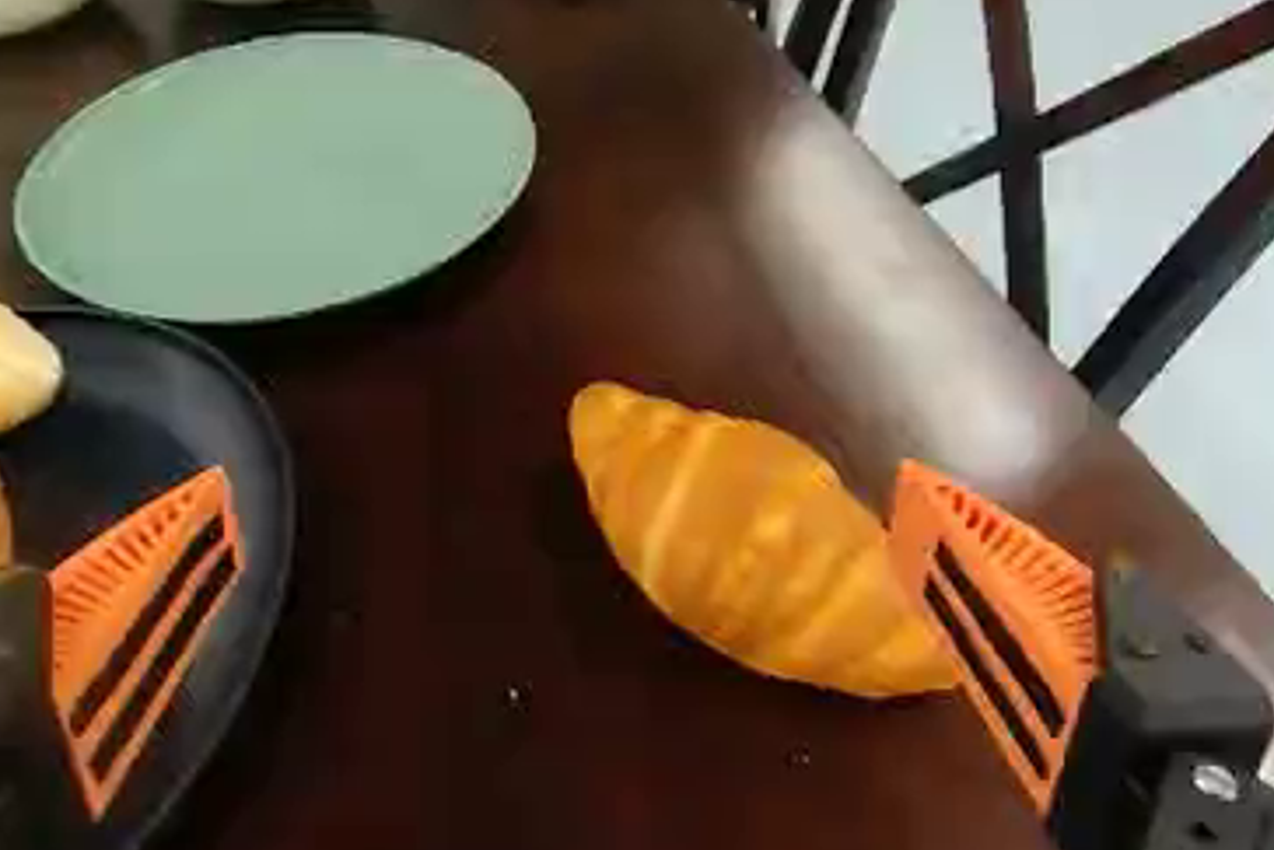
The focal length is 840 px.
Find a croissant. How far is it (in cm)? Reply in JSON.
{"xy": [722, 515], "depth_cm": 24.4}
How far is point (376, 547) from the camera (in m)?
0.285
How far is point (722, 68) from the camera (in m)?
0.513
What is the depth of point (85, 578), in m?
0.138
